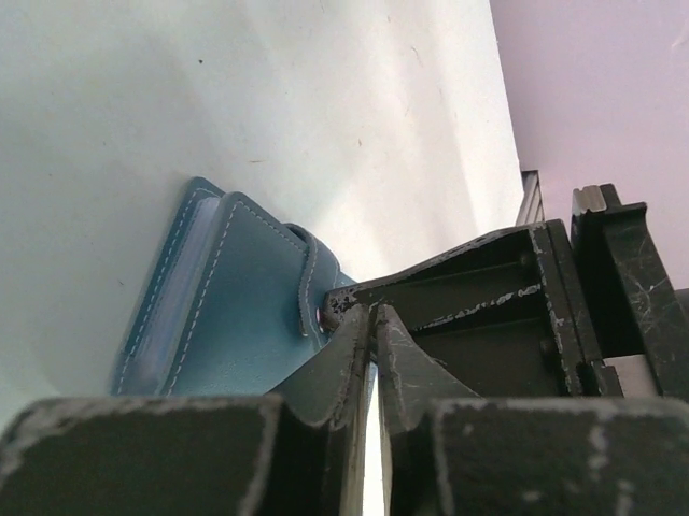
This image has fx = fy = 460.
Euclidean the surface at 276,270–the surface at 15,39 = 9 cm
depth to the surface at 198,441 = 3 cm
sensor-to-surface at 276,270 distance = 15 cm
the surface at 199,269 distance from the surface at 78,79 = 6 cm
